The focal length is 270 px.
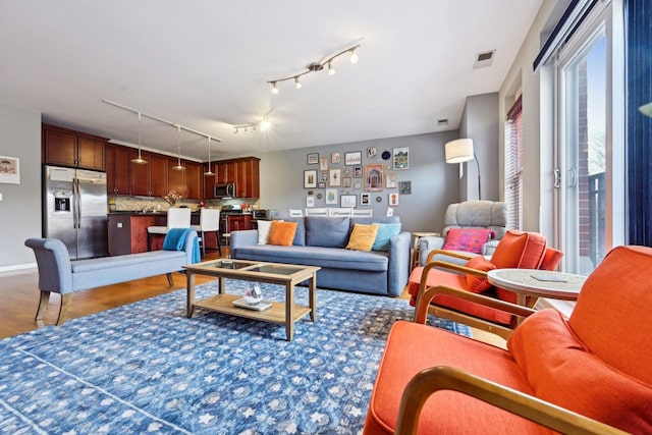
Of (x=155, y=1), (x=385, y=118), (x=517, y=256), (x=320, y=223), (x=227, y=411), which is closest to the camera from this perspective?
(x=227, y=411)

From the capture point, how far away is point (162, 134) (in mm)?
5277

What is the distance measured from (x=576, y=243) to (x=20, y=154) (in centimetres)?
676

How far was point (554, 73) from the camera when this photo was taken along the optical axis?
7.04ft

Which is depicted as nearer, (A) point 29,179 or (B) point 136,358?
(B) point 136,358

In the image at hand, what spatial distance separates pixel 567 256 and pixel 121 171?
7195mm

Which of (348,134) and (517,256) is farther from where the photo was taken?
(348,134)

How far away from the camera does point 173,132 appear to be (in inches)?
203

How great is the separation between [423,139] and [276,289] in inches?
168

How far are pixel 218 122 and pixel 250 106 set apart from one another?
1.00 m

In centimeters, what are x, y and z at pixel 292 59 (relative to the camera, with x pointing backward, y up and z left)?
(-279, 165, 35)

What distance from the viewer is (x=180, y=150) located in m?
6.46

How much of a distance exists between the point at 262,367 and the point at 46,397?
3.19ft

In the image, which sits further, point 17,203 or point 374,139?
point 374,139

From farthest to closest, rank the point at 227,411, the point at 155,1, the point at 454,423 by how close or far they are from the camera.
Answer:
1. the point at 155,1
2. the point at 227,411
3. the point at 454,423

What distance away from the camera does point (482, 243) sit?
2748mm

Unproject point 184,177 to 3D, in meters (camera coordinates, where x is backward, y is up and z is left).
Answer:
(-6.93, 1.03, 3.66)

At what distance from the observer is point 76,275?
211 cm

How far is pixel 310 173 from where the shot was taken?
6.42 m

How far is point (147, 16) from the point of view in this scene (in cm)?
217

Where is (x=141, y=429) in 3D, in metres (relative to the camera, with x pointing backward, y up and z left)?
(-1.06, -0.84, 0.73)

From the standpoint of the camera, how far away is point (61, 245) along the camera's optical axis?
2.04m

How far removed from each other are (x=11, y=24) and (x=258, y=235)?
2966 mm
